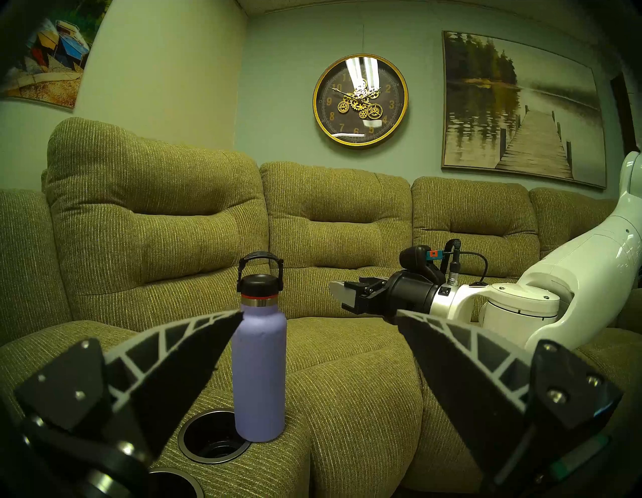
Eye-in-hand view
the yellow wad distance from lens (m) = Yellow wad not found.
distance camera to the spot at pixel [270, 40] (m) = 1.60
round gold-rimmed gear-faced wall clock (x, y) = [360, 100]
